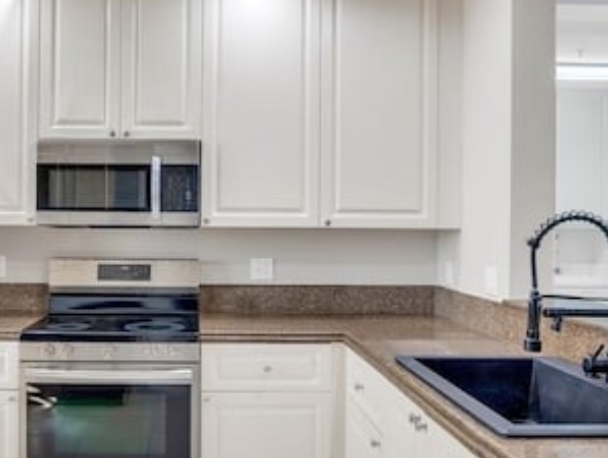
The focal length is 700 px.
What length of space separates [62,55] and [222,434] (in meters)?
1.79

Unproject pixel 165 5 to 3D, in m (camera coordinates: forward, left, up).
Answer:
(3.11, 0.63, 1.01)

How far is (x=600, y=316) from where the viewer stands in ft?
6.46

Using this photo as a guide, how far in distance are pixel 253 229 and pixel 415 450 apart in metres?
1.68

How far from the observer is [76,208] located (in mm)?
3023

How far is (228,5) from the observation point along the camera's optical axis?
10.4 ft

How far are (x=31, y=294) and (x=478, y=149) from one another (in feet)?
7.14

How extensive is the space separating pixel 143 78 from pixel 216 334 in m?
1.19

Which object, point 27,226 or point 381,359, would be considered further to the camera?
point 27,226

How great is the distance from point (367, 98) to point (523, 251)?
96cm

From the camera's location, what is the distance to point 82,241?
3.37 m

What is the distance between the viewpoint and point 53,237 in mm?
3355

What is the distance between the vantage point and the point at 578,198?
3.84 metres

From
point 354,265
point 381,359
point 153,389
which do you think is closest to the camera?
point 381,359

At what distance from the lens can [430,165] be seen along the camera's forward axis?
3304 mm

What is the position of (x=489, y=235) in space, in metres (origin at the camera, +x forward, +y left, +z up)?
(3.00, -0.73, -0.02)

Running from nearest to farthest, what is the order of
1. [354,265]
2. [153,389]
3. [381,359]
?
[381,359] → [153,389] → [354,265]

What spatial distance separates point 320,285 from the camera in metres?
3.54

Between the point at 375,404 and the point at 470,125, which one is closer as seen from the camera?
the point at 375,404

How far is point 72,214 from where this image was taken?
9.90 feet

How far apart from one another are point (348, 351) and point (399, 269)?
84 cm

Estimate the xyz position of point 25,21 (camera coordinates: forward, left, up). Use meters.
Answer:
(3.01, 1.25, 0.93)
